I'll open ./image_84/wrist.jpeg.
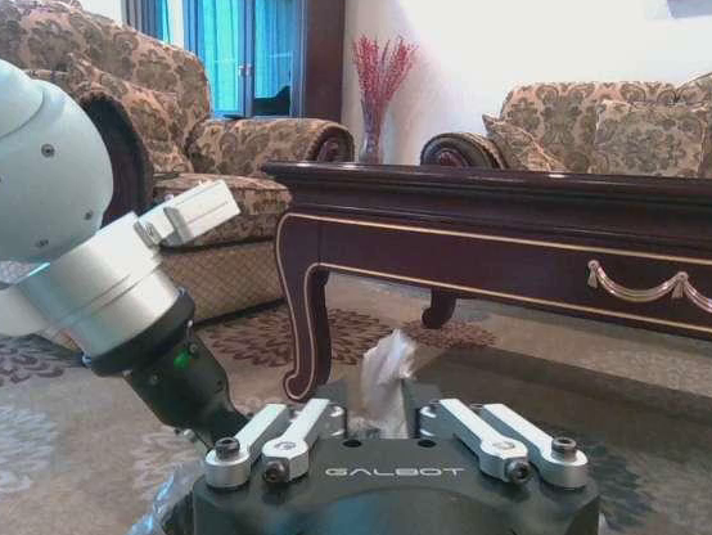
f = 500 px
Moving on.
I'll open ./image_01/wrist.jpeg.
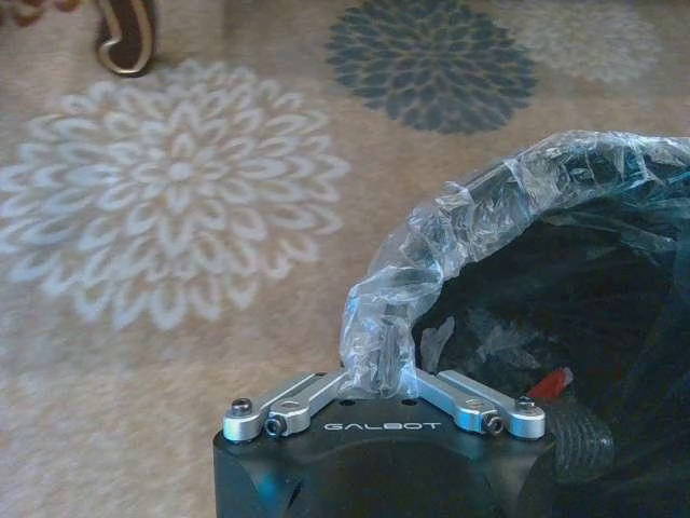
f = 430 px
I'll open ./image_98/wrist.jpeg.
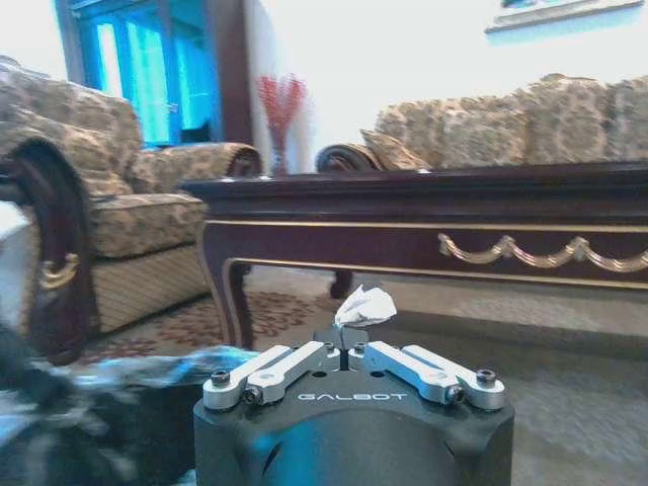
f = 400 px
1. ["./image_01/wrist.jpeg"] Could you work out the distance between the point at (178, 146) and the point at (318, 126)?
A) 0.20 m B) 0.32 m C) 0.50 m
A) 0.20 m
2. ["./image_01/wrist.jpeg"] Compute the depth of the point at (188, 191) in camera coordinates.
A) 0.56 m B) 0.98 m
A) 0.56 m
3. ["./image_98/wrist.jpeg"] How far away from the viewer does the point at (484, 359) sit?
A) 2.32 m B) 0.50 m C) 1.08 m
C) 1.08 m
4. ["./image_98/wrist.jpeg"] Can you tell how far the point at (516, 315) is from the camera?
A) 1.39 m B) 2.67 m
A) 1.39 m
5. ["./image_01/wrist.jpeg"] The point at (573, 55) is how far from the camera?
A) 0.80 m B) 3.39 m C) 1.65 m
A) 0.80 m
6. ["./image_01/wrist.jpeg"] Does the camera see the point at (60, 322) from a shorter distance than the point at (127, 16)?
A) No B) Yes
B) Yes
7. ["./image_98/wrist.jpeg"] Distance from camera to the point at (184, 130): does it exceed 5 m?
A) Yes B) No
B) No
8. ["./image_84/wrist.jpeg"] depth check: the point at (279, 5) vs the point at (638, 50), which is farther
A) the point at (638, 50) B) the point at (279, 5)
B) the point at (279, 5)
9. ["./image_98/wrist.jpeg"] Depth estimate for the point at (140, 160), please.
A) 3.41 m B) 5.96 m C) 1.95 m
C) 1.95 m
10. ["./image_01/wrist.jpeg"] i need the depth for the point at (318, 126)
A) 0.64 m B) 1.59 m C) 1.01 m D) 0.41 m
A) 0.64 m
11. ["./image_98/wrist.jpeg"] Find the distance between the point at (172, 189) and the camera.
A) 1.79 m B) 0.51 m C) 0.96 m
A) 1.79 m
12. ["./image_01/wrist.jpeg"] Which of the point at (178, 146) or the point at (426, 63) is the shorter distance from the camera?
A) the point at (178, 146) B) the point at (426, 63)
A) the point at (178, 146)
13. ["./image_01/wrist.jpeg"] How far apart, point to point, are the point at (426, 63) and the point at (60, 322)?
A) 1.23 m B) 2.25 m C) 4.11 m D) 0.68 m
D) 0.68 m
